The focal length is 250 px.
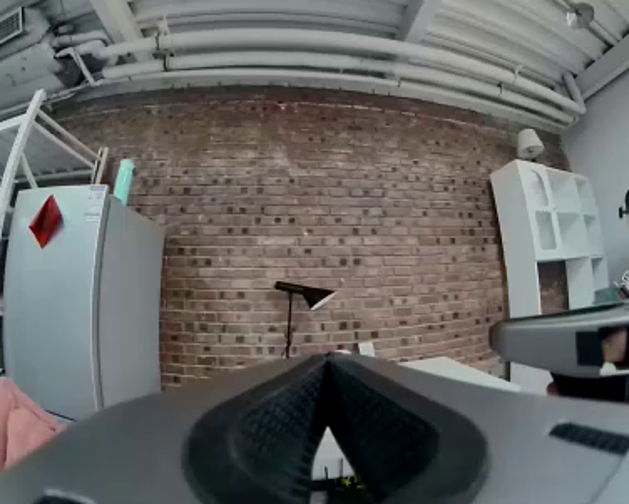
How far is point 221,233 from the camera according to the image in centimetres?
130.5

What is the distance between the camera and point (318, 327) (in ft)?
4.256

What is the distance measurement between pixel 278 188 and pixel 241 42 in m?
0.834

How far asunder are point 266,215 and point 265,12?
130.8 centimetres

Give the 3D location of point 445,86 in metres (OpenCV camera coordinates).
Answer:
(0.932, -1.169, 1.444)

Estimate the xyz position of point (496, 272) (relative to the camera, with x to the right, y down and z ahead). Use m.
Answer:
(1.203, 0.151, 1.459)

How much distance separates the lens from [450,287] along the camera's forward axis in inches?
55.44

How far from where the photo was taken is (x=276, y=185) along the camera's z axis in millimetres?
1373

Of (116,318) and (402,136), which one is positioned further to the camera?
(402,136)

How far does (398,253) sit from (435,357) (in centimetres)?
65.0

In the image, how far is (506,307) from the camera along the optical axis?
1432 millimetres

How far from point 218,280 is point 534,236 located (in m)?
1.803

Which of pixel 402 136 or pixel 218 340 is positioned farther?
pixel 402 136

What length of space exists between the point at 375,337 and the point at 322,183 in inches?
35.83

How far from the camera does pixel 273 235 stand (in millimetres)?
1335

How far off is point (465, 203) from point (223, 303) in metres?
1.607

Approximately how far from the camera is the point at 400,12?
1.172 meters

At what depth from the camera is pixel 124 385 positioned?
79.3 cm

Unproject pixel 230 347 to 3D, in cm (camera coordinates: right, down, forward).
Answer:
(-43.2, 49.2, 123.2)

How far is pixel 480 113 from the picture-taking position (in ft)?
5.455
